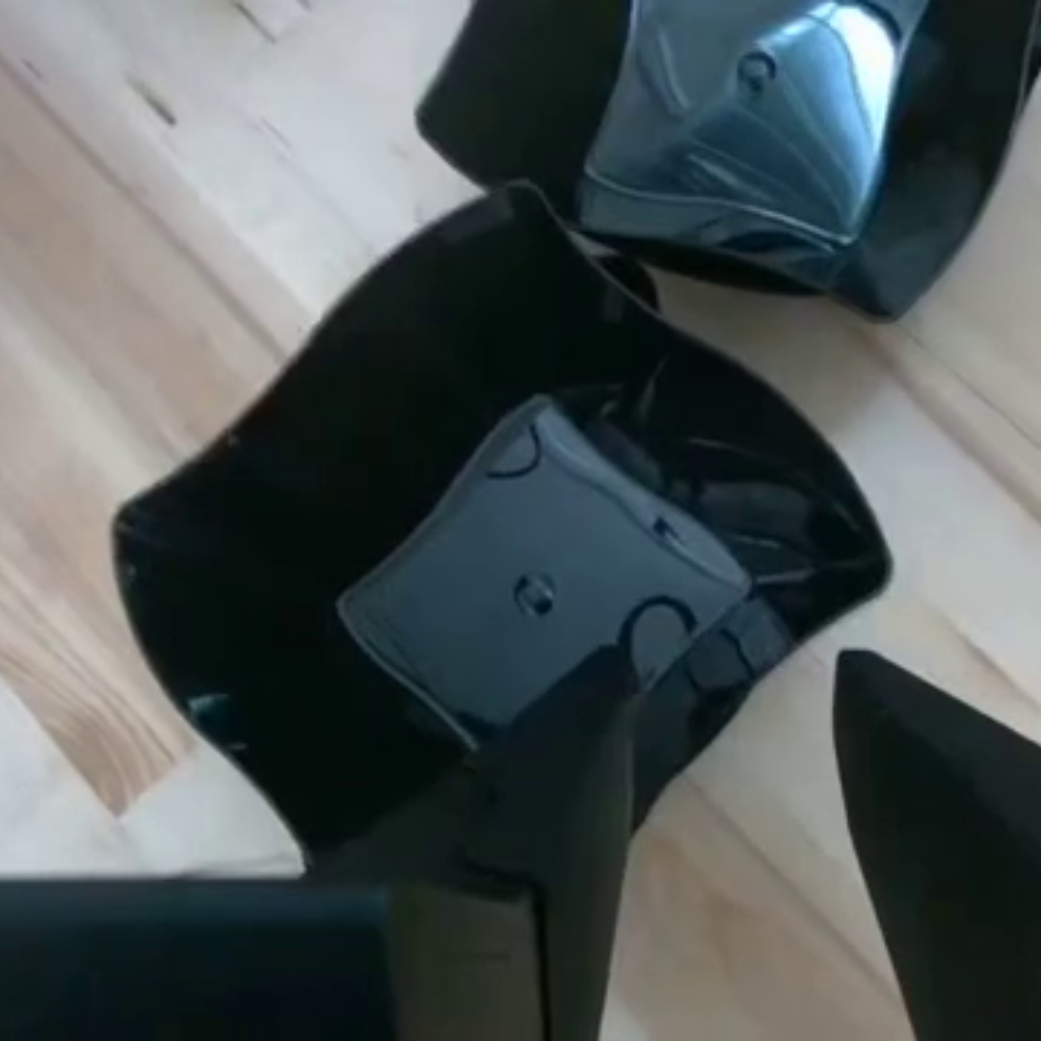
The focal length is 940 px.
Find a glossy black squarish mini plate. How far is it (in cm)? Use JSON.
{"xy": [764, 140], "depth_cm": 15.9}
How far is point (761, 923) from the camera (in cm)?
16.4
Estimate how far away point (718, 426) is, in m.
0.139
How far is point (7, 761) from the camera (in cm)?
17.1
